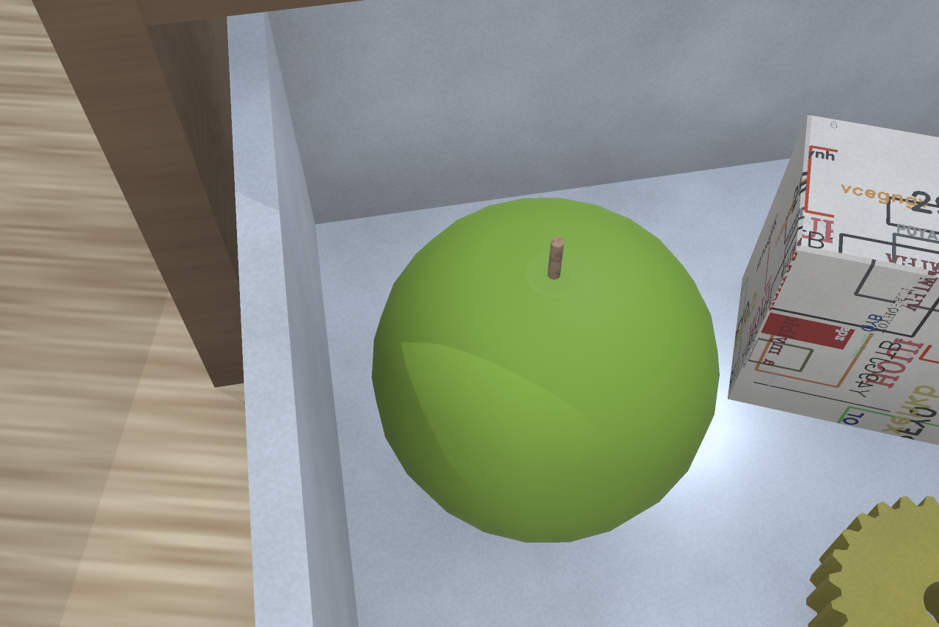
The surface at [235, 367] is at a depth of 267 millimeters.
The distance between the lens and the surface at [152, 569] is 244 millimeters.
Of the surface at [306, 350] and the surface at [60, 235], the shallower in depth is the surface at [306, 350].
